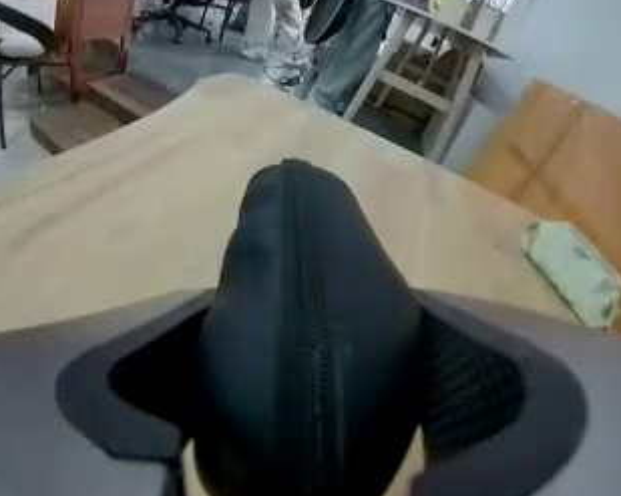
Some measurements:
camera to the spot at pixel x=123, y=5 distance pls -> 111.6 cm
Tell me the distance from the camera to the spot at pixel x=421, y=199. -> 41.0 cm
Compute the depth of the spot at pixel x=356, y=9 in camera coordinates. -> 120.2 cm
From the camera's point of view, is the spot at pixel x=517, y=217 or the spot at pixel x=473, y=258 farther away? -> the spot at pixel x=517, y=217
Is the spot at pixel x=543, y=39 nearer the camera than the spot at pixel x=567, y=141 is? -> no
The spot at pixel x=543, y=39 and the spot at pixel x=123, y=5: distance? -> 217.8 cm
